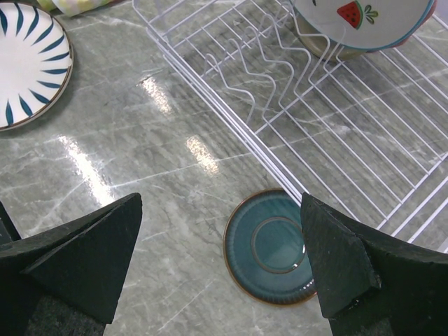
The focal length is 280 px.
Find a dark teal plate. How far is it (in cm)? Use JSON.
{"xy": [269, 245], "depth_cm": 34.8}
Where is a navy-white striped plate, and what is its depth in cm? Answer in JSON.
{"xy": [28, 63], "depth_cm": 39.2}
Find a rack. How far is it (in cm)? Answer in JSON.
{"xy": [337, 111], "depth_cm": 40.1}
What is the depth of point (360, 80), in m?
0.41
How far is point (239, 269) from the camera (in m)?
0.34
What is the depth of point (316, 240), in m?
0.12
